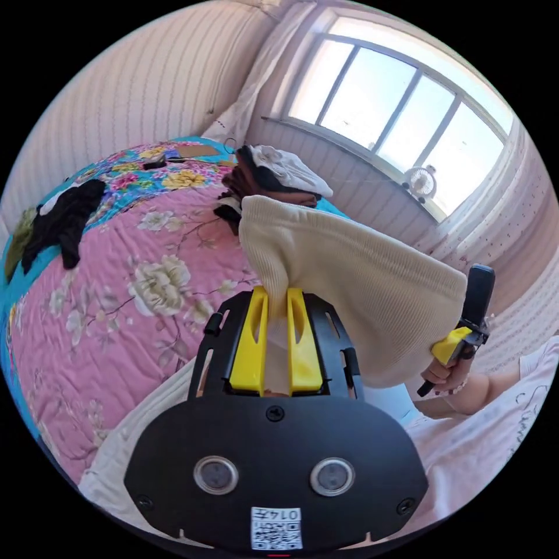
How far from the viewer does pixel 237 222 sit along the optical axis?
0.532 m

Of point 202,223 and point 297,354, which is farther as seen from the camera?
point 202,223

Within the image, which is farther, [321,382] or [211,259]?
[211,259]

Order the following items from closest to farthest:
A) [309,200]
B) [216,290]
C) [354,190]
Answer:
[216,290], [309,200], [354,190]

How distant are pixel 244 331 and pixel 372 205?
1506 millimetres

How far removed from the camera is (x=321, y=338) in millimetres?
80

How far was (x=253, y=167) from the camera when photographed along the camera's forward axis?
430 mm

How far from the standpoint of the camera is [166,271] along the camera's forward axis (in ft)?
1.205

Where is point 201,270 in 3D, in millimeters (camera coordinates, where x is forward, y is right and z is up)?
(406, -215, 39)

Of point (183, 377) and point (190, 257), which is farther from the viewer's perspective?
point (190, 257)

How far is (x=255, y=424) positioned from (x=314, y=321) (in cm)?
6.1

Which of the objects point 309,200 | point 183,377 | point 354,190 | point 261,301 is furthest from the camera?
point 354,190

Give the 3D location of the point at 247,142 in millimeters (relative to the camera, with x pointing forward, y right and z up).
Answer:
(1443, -398, 1644)

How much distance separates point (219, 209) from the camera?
0.537 m

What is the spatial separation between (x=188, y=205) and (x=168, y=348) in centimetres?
51.2

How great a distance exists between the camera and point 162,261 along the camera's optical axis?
37.6 centimetres

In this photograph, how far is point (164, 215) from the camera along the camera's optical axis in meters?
0.454

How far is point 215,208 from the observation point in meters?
0.558

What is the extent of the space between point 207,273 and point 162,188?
54.1 centimetres

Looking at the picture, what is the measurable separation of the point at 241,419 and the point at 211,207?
0.669m

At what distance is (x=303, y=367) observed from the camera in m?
0.067

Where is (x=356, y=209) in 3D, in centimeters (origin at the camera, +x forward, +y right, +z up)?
(126.5, 65.2, 65.6)

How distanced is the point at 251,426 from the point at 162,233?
561 mm
